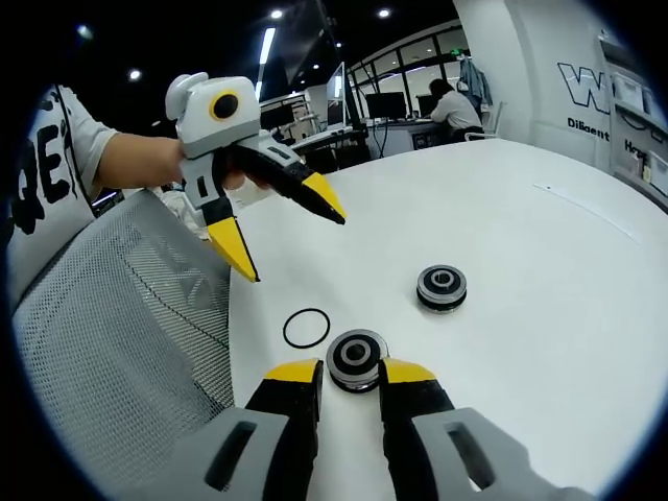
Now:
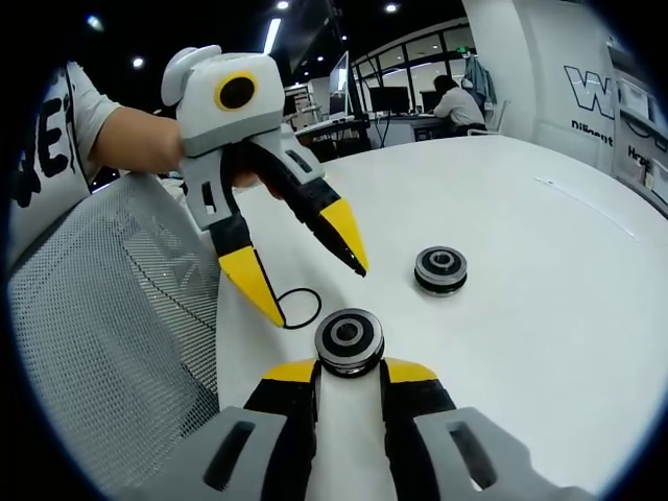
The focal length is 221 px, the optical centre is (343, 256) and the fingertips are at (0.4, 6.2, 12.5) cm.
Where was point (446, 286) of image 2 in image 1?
[447, 304]
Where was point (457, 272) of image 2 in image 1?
[457, 291]
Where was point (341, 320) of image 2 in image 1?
[351, 341]
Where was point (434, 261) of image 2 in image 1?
[435, 281]
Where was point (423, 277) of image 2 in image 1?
[425, 296]
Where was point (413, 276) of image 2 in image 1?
[416, 295]
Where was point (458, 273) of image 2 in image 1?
[458, 292]
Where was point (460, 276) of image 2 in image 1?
[460, 293]
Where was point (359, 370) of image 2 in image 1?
[367, 386]
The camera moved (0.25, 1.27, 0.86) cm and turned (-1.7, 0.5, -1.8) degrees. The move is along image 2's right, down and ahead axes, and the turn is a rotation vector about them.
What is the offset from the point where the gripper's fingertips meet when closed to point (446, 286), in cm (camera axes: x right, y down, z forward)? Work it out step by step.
Match in image 1: (447, 304)
Lens distortion: too large to triangulate
Depth ~ 14.8 cm
Right of the camera ~ 7.4 cm
Down from the camera ~ 2.2 cm
From the fingertips = (right, down, depth) - fingertips = (7.4, 2.2, 14.8) - (0.4, 6.2, 12.5) = (7.0, -4.0, 2.3) cm
If I closed now, would that point be between the fingertips? no
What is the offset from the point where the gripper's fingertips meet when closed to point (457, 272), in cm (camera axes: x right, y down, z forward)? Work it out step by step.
Match in image 1: (457, 291)
Lens distortion: too large to triangulate
Depth ~ 14.8 cm
Right of the camera ~ 8.4 cm
Down from the camera ~ 1.2 cm
From the fingertips = (right, down, depth) - fingertips = (8.4, 1.2, 14.8) - (0.4, 6.2, 12.5) = (8.0, -5.0, 2.3) cm
If I closed now, would that point be between the fingertips? no
